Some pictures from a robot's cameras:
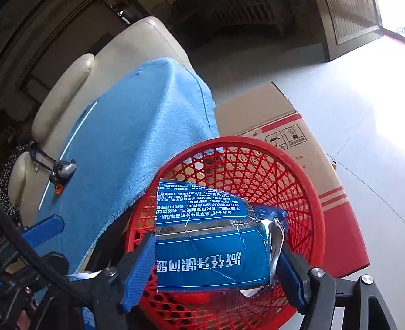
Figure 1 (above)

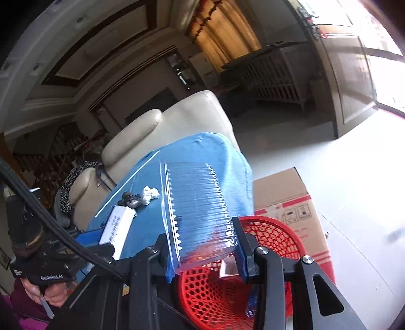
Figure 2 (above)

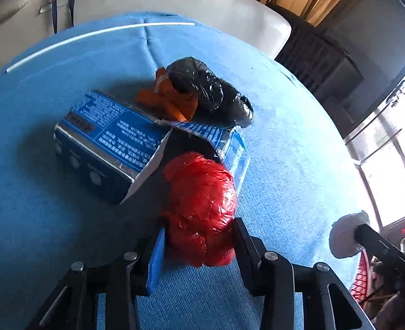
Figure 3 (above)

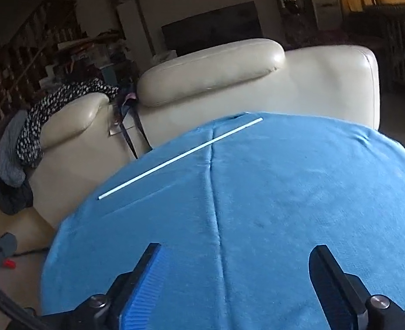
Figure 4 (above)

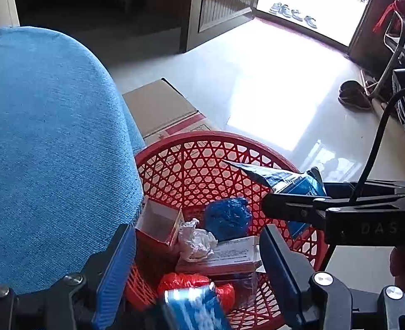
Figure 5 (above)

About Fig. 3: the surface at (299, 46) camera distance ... 1458 millimeters
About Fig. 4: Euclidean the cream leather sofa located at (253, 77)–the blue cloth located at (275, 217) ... 559 millimeters
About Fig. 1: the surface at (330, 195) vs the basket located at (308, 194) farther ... The surface at (330, 195)
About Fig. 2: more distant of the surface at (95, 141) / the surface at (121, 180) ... The surface at (95, 141)
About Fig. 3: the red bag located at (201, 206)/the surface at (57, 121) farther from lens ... The surface at (57, 121)
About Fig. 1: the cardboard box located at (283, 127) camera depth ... 354 millimeters
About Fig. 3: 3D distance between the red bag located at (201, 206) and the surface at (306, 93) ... 494 millimeters
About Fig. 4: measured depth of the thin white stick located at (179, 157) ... 802 millimeters
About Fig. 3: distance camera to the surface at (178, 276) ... 113 millimeters
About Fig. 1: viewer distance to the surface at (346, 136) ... 653 millimeters
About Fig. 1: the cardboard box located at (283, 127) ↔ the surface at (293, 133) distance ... 28 millimeters
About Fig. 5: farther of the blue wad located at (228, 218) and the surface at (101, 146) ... The blue wad located at (228, 218)
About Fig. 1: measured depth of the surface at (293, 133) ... 334 millimeters
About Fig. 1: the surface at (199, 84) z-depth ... 387 millimeters
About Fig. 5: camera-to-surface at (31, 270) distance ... 151 millimeters
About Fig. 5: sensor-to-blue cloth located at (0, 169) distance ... 195 millimeters
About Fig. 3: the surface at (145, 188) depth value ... 143 millimeters
